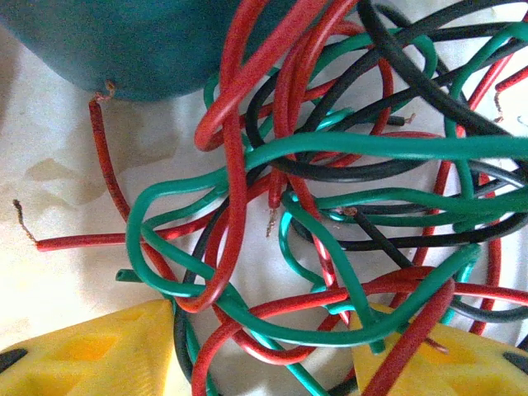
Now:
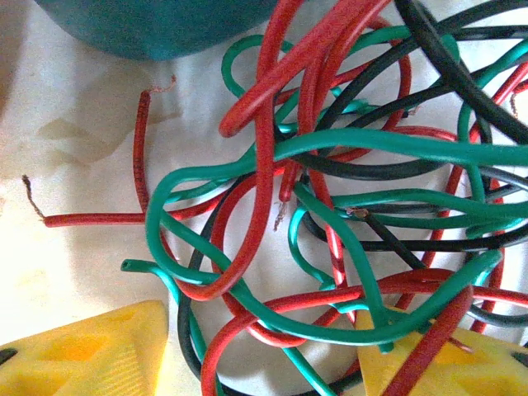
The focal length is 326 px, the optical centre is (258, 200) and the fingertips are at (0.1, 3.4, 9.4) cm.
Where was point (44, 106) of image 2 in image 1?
[34, 145]
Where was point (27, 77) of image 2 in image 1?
[17, 116]
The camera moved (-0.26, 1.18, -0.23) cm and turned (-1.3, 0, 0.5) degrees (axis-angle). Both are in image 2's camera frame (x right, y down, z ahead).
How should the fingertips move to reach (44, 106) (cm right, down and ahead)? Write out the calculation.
In image 1: (34, 145)
Lens distortion: small
Without the rotation = (34, 145) rotated by (1.3, 0, -0.5) degrees = (33, 139)
Disparity in y = 139 - 106 = 33 px
Pixels from centre = 139 - 200 = -61 px
Depth = (focal length · move down - pixels from centre · move ahead) / disparity = (326 · 1.18 - (-61) · (-0.23)) / 33 = (384.68 - 14.03) / 33 = 370.65 / 33 = 11.2 cm
Right of the camera ≈ -7.5 cm
Down from the camera ≈ -3.3 cm
Offset = (right, down, depth) - fingertips = (-7.5, -3.3, 11.2) - (0.1, 3.4, 9.4) = (-7.6, -6.7, 1.8) cm
Would the fingertips close on that exact spot? no
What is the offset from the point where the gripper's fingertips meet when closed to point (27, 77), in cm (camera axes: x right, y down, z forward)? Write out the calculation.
In image 1: (17, 116)
Lens distortion: small
Without the rotation = (17, 116) rotated by (1.3, 0, -0.5) degrees = (15, 110)
Disparity in y = 110 - 77 = 33 px
Pixels from centre = 110 - 200 = -90 px
Depth = (focal length · move down - pixels from centre · move ahead) / disparity = (326 · 1.18 - (-90) · (-0.23)) / 33 = (384.68 - 20.7) / 33 = 363.98 / 33 = 11.0 cm
Right of the camera = (x - centre x) · depth / focal length = (27 - 258) · 11.0 / 326 = -7.8 cm
Down from the camera = (y - centre y) · depth / focal length = (77 - 200) · 11.0 / 326 = -4.2 cm
Offset = (right, down, depth) - fingertips = (-7.8, -4.2, 11.0) - (0.1, 3.4, 9.4) = (-7.9, -7.6, 1.6) cm
Would the fingertips close on that exact spot? no
